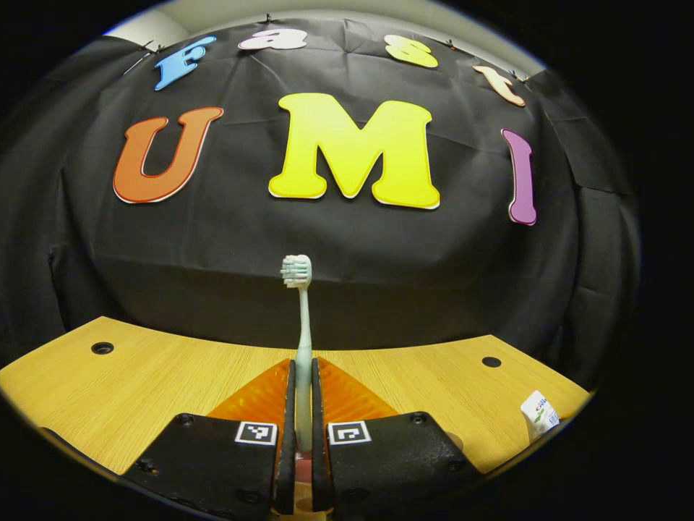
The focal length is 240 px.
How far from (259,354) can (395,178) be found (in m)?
0.480

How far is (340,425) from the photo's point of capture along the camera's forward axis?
0.196 feet

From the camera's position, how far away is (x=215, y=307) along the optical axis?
0.404m

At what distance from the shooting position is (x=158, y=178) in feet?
1.162

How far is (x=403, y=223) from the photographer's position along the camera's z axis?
448 mm

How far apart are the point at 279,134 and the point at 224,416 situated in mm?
519

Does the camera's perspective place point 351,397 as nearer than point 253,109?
Yes

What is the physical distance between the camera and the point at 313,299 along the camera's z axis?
1.442ft

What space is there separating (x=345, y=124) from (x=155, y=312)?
2.101 ft

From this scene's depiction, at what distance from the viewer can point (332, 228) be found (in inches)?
17.09

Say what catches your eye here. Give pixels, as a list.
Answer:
- white toothbrush (303, 340)

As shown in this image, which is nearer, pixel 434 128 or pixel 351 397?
pixel 351 397

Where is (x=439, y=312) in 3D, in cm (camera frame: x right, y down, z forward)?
(21.7, 13.2, 49.5)

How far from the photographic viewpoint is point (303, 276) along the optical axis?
147mm

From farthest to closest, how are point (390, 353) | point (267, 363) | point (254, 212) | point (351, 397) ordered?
point (390, 353), point (254, 212), point (267, 363), point (351, 397)

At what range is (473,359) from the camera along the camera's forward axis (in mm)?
428

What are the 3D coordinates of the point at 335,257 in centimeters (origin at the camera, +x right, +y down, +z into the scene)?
(-2.2, -0.7, 43.6)

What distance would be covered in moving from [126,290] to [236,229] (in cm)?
33.7
